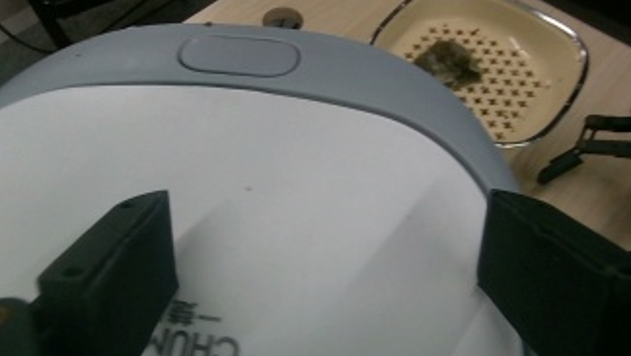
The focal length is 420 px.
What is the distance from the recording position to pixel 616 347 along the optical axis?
0.066 m

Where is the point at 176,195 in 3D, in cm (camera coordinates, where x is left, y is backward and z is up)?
(3.3, -9.9, -0.4)

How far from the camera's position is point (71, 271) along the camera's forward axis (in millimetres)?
61

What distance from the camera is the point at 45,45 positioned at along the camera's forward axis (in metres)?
1.366

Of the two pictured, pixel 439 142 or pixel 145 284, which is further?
pixel 439 142

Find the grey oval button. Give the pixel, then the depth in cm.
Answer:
(238, 55), 12.5 cm

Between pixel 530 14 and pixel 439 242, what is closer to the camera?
pixel 439 242

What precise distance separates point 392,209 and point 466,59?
283 millimetres

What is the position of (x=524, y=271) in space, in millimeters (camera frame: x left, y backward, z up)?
(-39, -82, -18)

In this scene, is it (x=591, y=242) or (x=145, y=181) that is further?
(x=145, y=181)

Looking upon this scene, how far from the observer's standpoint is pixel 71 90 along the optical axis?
11.2 cm

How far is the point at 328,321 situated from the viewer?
8.9 cm

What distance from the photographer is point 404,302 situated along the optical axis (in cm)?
9.2

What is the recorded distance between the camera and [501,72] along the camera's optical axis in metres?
0.351

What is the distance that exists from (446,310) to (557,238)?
2.8cm

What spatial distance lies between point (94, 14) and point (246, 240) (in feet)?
5.222

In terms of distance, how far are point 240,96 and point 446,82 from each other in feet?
0.848

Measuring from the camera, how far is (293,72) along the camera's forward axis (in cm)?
12.2
